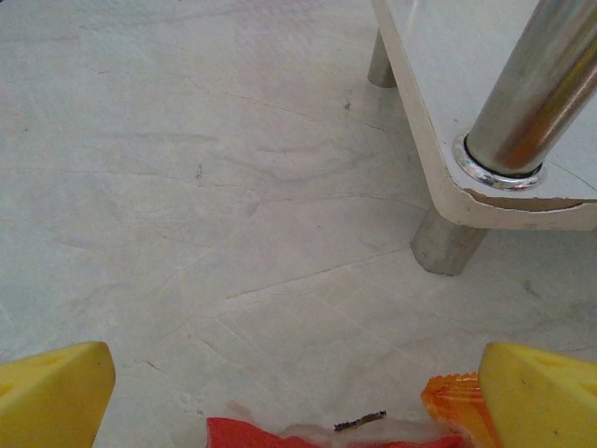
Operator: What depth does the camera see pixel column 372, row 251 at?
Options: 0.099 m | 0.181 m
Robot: 0.181 m
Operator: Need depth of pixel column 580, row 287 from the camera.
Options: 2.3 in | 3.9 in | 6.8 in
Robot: 6.8 in
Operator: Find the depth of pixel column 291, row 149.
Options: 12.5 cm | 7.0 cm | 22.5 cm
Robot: 22.5 cm
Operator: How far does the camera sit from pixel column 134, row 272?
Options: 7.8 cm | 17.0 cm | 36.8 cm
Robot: 17.0 cm
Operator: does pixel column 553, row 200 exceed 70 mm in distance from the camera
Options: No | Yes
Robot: Yes
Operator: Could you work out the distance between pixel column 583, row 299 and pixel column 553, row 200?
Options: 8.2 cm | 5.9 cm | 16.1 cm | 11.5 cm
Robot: 8.2 cm
